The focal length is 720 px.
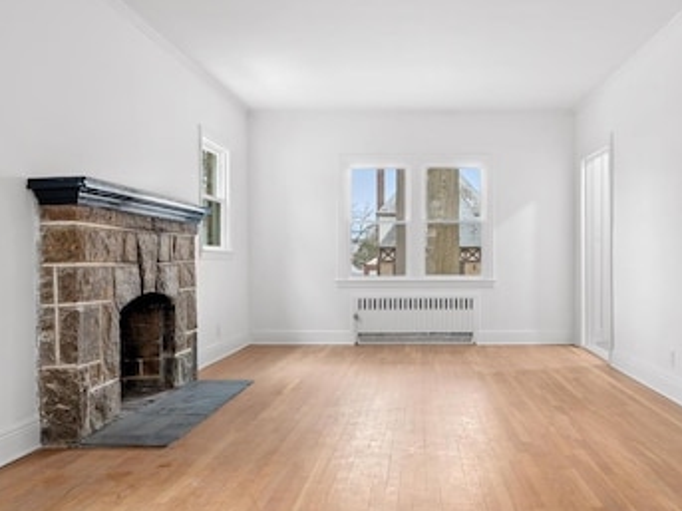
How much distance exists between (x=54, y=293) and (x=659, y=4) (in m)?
4.20

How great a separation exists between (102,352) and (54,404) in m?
0.40

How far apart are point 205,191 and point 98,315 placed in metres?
3.52

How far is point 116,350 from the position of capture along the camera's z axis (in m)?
4.48

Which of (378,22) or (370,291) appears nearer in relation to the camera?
(378,22)

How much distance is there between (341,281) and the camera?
8.53 metres

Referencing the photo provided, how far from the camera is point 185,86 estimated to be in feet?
21.4

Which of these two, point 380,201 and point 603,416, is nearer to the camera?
point 603,416

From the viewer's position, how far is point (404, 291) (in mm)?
8447

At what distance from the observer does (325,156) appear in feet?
28.3

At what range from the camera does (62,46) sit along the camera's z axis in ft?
14.3

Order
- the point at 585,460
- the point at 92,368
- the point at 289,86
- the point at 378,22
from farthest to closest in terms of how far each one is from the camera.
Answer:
the point at 289,86 → the point at 378,22 → the point at 92,368 → the point at 585,460

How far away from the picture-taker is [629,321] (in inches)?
239

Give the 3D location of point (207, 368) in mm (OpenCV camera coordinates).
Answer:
(-1229, 1067, 6828)

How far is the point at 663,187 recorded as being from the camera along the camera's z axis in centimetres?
521

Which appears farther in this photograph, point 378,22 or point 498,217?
point 498,217

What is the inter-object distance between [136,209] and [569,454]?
3.01 meters

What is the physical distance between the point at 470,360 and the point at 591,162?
2.58 meters

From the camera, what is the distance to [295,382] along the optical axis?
5.92 m

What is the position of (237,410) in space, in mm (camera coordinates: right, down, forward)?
(-683, 1045, 4862)

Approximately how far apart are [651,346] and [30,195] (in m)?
4.49

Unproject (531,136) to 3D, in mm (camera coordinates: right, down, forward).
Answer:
(2261, -1405, 8354)

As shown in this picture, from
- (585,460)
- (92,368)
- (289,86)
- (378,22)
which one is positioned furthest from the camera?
(289,86)
